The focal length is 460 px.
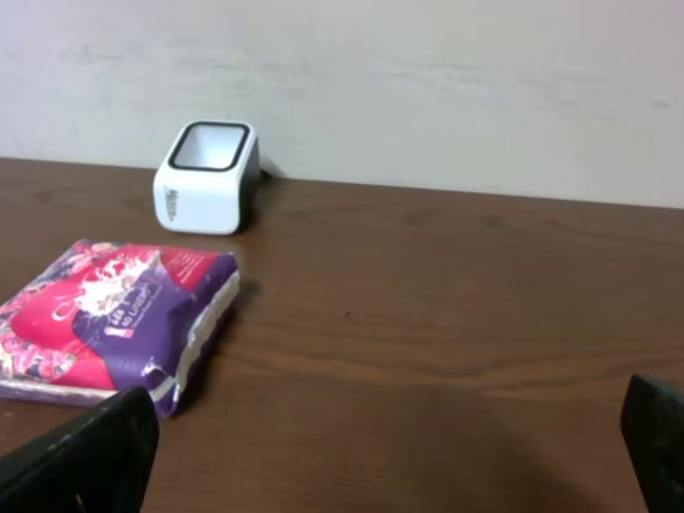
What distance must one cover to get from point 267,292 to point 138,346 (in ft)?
0.46

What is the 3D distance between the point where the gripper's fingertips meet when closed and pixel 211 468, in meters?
0.21

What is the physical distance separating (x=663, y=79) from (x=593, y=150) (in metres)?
0.10

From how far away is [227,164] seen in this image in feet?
1.59

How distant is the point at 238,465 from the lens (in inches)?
10.53

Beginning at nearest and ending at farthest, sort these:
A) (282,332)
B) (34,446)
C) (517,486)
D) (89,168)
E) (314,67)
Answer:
(34,446), (517,486), (282,332), (314,67), (89,168)

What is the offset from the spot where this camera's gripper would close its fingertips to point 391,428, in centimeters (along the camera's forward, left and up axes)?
(19.2, -2.3, -7.3)

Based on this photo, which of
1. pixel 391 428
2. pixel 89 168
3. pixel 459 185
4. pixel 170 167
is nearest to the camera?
pixel 391 428

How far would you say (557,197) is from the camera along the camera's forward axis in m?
0.58

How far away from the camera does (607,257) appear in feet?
1.50

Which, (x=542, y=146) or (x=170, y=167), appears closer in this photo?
(x=170, y=167)

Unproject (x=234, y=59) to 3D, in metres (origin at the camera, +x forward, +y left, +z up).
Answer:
(0.552, 0.125, 0.232)

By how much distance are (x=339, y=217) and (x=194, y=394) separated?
10.66 inches

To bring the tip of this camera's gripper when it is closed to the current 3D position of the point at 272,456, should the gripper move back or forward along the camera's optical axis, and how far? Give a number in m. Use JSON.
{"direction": "forward", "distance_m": 0.178}

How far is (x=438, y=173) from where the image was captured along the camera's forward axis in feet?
1.92

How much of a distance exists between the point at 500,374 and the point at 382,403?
0.09 metres

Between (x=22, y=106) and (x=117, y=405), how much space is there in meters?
0.69

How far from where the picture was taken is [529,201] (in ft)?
1.87

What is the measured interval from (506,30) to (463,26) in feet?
0.15

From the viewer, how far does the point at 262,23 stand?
52.6cm

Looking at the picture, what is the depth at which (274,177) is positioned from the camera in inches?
24.46

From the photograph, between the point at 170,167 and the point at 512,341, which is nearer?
the point at 512,341

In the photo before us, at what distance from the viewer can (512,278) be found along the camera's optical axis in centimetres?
42.4

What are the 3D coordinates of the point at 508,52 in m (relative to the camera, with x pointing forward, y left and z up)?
(0.496, -0.185, 0.227)

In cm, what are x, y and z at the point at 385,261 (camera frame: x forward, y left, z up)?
(44.9, -4.3, -0.5)

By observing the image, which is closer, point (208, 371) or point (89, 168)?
point (208, 371)

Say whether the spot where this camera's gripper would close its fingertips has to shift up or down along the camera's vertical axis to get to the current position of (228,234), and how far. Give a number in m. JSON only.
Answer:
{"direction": "up", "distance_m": 0.057}
